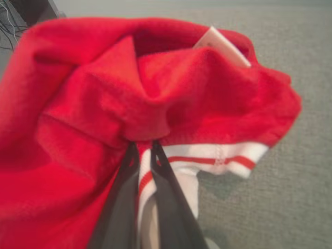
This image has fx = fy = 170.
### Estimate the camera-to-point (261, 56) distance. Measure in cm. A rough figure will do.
17

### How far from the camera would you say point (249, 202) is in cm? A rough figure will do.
10

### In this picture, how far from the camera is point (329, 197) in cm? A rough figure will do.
10

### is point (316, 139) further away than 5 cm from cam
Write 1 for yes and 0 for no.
1

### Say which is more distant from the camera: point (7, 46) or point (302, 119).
point (7, 46)

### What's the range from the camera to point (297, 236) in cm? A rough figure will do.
9

